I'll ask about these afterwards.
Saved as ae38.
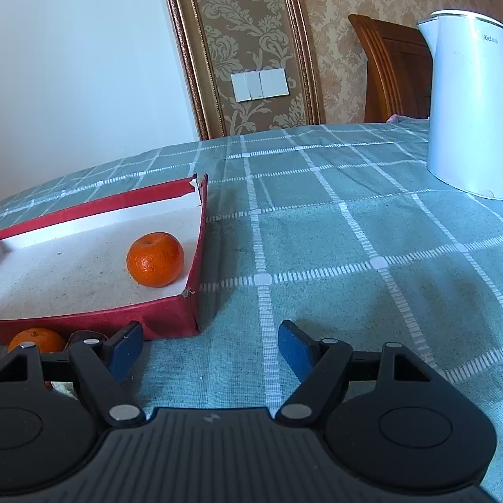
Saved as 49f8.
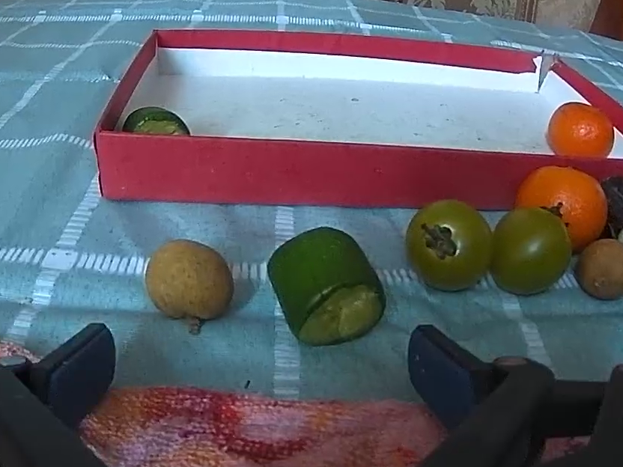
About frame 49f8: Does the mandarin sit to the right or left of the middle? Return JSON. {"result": "right"}
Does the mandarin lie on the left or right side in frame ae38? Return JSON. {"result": "left"}
